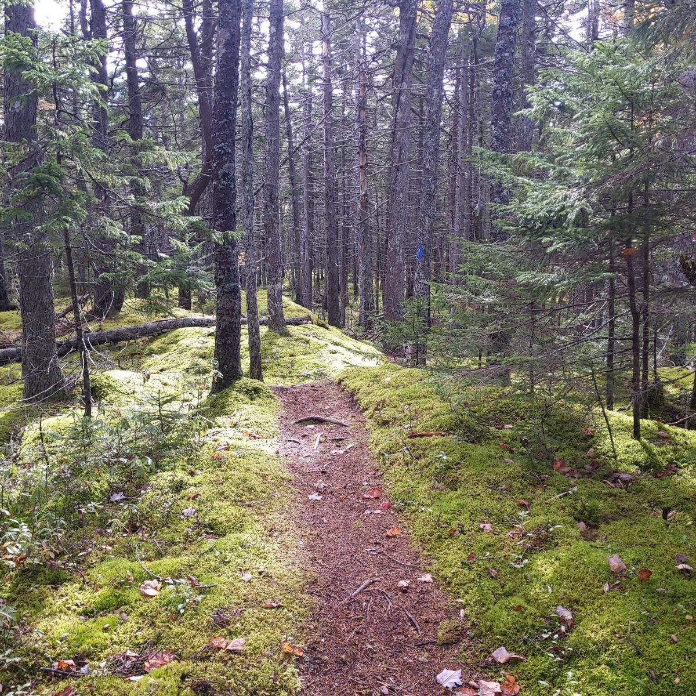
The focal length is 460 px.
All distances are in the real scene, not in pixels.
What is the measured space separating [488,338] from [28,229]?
6.46 meters

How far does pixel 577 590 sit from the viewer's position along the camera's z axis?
3.52m

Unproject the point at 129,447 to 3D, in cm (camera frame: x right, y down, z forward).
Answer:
(-265, 121, 560)

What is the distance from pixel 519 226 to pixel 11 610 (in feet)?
19.2

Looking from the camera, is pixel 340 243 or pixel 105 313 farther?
pixel 340 243

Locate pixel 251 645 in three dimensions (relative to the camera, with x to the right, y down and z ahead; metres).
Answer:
(-0.68, 2.10, 3.25)

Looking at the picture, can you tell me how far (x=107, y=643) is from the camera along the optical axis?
3154mm

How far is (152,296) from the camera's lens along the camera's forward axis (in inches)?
246

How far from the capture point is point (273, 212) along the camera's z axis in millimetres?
13461

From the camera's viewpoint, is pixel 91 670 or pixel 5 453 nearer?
pixel 91 670

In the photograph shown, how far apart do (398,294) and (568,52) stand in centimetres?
867

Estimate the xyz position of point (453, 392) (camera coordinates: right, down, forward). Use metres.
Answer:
(1.33, 0.57, 5.84)

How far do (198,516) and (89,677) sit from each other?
1857 mm

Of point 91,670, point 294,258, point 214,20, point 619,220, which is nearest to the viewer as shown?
point 91,670

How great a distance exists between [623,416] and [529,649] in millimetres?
3917

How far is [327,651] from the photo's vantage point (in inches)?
134

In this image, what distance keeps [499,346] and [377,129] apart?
1058 centimetres

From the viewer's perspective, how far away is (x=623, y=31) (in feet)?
41.7

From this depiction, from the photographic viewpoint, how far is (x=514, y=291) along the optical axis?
6.04m

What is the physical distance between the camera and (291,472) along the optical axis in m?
6.14

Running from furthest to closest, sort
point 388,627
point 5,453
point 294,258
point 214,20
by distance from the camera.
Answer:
1. point 294,258
2. point 214,20
3. point 5,453
4. point 388,627

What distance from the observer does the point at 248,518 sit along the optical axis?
4.79m

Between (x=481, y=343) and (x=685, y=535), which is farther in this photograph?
(x=481, y=343)
